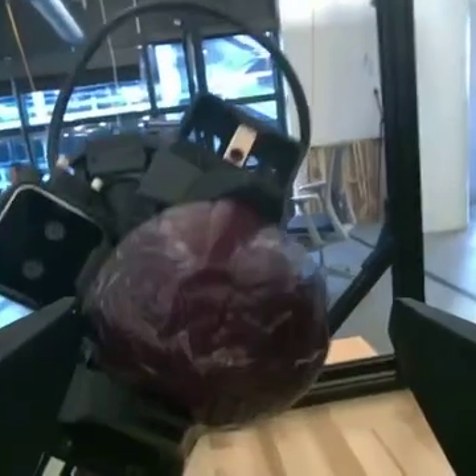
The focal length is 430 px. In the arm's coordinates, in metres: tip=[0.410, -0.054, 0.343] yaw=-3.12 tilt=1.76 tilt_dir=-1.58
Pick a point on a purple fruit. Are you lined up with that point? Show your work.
Purple fruit: pixel (209, 315)
Spot straight below the gripper: (244, 317)
Gap right in the picture ≈ -0.008 m
Gap up in the picture ≈ -0.008 m
Picture right, in the arm's axes = (cos(yaw), sin(yaw)) = (cos(-3.12), sin(-3.12)) = (-1.000, -0.022)
Picture up, in the arm's axes = (-sin(yaw), cos(yaw)) = (0.022, -1.000)
Move = gap right × picture right + gap up × picture up = -0.008 × (-1.000, -0.022) + (-0.008) × (0.022, -1.000) = (0.008, 0.008) m
New position = tip + move = (0.410, -0.054) + (0.008, 0.008) = (0.418, -0.046) m
Distance to move = √(0.008² + 0.008²) = 0.011 m
Lined up (within 0.02 m)? 0.011 < 0.02, so yes
